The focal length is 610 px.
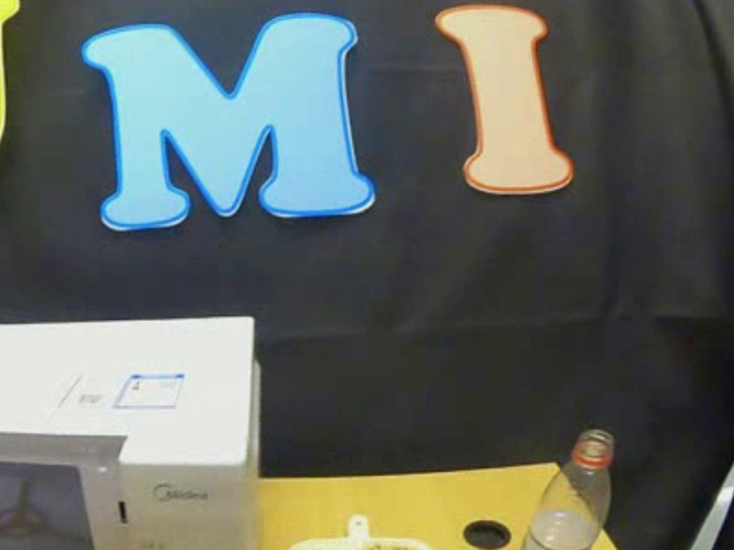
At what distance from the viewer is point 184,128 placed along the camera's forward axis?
2.005 ft

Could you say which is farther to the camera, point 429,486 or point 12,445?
point 429,486

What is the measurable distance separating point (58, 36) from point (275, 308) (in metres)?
0.439

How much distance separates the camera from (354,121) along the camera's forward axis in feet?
2.131

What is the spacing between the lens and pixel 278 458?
0.705 meters

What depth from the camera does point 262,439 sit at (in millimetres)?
698

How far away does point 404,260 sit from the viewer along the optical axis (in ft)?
2.240

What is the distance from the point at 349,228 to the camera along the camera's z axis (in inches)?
26.21

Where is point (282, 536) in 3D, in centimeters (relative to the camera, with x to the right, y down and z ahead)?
(-7.1, 30.6, 56.2)

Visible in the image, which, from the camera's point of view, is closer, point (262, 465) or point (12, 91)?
point (12, 91)

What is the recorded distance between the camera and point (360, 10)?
62.7 cm

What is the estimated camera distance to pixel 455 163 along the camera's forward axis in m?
0.675

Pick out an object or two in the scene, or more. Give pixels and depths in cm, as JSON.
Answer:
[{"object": "microwave", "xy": [58, 391], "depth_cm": 38.4}, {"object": "bottle", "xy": [553, 539], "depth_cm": 41.0}]

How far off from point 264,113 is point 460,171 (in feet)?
0.762

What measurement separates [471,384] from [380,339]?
0.138 metres

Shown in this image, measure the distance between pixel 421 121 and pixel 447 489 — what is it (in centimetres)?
47.7

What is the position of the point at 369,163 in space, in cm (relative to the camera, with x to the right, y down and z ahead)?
(0.9, -13.9, 65.9)
